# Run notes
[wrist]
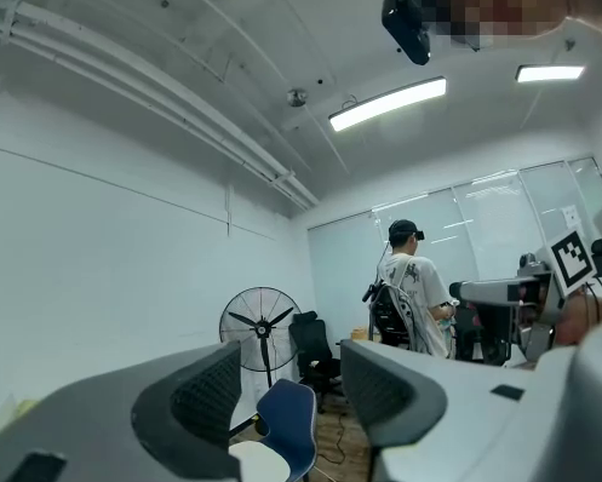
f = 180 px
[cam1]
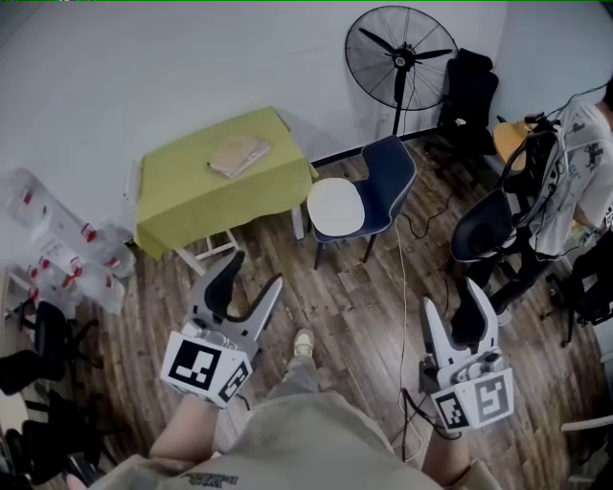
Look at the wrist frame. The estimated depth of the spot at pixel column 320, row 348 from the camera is 2.22 meters.
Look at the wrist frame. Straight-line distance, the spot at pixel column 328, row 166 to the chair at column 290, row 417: 3.34 meters.
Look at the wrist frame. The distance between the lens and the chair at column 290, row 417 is 0.78 meters.
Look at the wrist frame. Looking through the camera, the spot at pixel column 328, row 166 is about 3.11 meters away.
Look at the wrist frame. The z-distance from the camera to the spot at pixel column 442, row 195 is 2.17 meters.
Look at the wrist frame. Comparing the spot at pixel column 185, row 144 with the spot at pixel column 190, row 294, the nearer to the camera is the spot at pixel column 190, row 294.
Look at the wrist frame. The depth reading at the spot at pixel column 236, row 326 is 1.54 meters.
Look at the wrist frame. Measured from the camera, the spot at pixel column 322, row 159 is 3.20 meters away.
